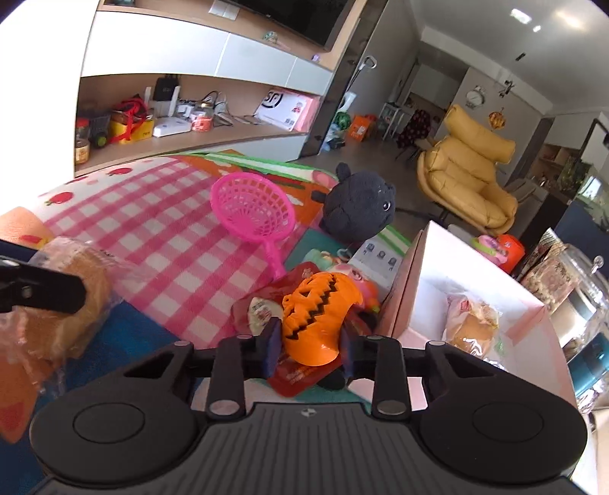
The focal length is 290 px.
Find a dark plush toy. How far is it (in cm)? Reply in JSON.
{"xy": [357, 213], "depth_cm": 26.9}
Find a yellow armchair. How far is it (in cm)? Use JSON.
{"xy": [468, 178], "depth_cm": 180.6}
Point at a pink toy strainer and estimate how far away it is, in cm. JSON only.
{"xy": [252, 209], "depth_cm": 25.5}
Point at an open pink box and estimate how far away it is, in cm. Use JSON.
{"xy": [475, 289], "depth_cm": 29.1}
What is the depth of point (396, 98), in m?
4.818
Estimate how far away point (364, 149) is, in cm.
335.9
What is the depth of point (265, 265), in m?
0.241
